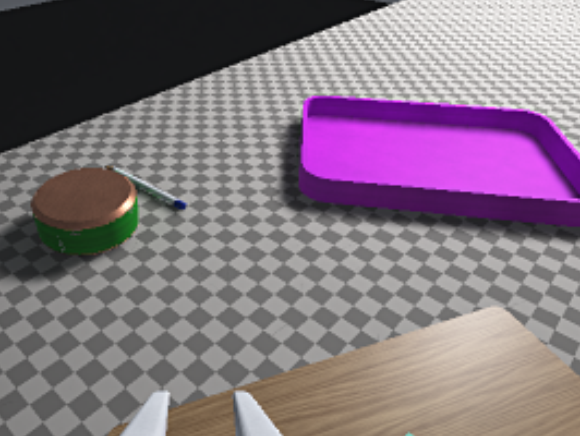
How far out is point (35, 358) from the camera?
279 mm

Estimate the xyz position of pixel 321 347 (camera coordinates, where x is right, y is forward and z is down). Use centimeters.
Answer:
(1.8, 32.0, 8.6)

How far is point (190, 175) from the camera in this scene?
0.466 m

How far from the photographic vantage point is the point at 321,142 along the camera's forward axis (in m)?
0.538

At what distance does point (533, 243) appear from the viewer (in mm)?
439

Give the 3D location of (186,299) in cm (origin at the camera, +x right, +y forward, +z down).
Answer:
(-7.7, 33.7, 6.0)

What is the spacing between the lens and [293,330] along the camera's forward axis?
32.9 cm

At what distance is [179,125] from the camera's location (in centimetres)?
54.7

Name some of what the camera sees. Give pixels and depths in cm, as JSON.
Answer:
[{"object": "can", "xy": [86, 210], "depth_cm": 34.9}, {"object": "pen", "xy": [151, 190], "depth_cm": 42.8}, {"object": "tray", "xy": [445, 160], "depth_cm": 53.2}]

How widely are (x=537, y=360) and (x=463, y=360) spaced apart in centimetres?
4.8

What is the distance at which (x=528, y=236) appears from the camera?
1.463ft

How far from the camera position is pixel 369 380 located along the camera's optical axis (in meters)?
0.304
